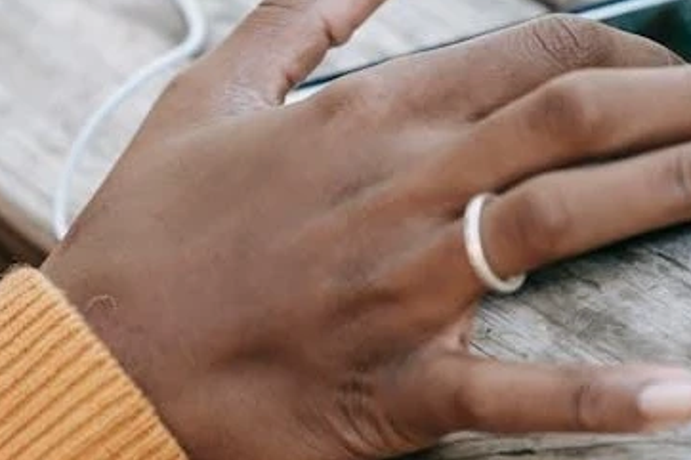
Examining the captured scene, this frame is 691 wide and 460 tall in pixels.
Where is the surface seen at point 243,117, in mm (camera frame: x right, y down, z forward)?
(-32, -35, 615)

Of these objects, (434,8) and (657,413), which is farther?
(434,8)

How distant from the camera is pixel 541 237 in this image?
558mm

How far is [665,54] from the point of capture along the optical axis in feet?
1.97

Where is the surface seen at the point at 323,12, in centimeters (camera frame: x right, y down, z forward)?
(-1, -7, 65)

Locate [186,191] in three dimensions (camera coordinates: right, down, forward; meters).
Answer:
(-0.05, -0.01, 0.60)

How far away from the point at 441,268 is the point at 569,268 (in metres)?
0.06

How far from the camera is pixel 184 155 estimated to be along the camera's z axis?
2.01ft

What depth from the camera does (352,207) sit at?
578 millimetres

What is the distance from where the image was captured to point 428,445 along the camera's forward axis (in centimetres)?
57

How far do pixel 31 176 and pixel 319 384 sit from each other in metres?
0.18

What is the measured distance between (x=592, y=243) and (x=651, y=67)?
6 cm

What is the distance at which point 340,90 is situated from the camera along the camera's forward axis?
23.6 inches

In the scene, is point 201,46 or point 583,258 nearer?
point 583,258

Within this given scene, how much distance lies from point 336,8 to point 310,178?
82 mm

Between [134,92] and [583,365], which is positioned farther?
[134,92]

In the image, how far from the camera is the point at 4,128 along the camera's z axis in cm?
73

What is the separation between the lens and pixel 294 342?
58 centimetres

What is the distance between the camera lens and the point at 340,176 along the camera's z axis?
0.59 meters

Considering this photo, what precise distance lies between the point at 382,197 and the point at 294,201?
28mm

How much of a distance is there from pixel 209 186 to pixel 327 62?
0.13 m
